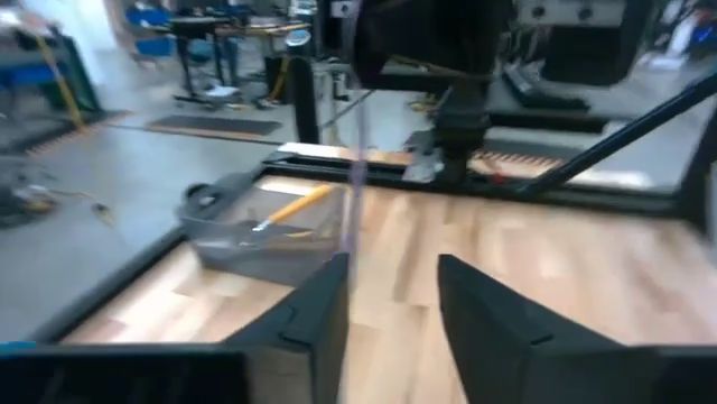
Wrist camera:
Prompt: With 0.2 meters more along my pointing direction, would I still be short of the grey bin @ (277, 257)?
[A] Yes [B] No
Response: A

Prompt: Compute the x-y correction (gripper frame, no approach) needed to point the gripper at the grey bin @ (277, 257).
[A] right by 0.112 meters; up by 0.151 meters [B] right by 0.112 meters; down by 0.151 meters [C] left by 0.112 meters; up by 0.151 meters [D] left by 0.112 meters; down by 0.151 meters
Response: D

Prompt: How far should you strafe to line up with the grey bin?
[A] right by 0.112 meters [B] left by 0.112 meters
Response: B

